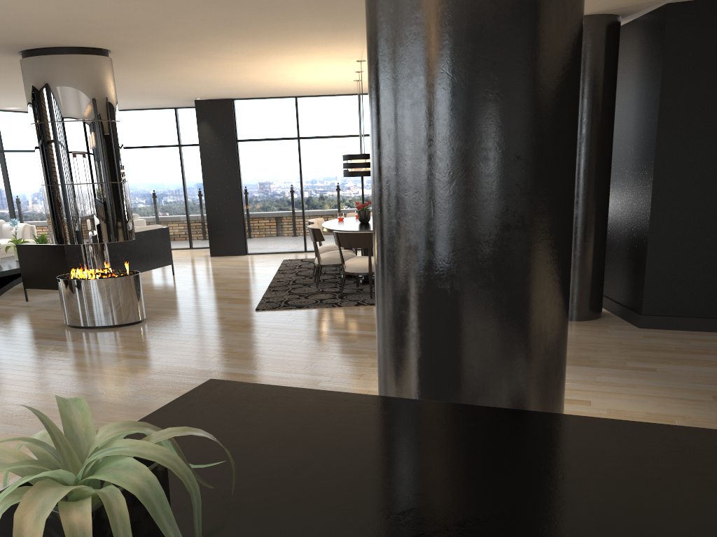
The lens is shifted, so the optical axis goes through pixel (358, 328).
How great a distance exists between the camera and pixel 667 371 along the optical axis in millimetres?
4567

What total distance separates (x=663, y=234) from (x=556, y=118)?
3744 millimetres

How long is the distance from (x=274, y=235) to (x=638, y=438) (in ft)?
34.9

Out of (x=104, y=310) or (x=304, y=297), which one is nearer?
(x=104, y=310)

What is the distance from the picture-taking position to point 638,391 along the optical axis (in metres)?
4.21

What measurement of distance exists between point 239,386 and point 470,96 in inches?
51.1

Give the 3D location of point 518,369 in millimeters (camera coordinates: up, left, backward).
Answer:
(-165, -629, -2430)

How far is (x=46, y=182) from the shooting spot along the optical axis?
617 cm

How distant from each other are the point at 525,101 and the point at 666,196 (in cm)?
383

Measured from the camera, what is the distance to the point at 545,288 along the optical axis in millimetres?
2413

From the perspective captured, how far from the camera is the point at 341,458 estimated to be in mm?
1126

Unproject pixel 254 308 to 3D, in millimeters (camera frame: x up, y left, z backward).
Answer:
(228, 1204, -7158)

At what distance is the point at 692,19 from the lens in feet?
16.3

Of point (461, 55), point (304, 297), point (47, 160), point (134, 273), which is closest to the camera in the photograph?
point (461, 55)

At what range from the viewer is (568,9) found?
2.20 m

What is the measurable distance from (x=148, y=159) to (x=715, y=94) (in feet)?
33.2

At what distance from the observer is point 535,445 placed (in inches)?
45.0

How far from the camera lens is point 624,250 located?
19.6 ft

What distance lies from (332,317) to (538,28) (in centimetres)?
461

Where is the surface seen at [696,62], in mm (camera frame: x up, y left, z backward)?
(2165, -2756, -5042)

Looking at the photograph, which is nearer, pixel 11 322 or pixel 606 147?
pixel 606 147

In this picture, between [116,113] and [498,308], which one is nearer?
[498,308]

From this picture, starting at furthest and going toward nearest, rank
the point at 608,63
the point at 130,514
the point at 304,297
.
the point at 304,297, the point at 608,63, the point at 130,514
